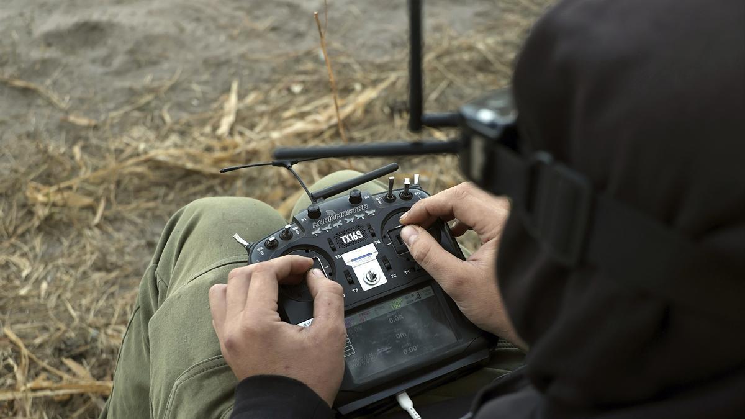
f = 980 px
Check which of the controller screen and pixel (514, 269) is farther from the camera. the controller screen
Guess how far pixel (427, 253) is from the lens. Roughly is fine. 32 inches
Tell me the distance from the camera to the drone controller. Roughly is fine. 32 inches
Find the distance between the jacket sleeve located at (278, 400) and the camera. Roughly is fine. 28 inches
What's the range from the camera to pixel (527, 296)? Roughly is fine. 22 inches
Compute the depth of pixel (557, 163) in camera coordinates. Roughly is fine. 21 inches
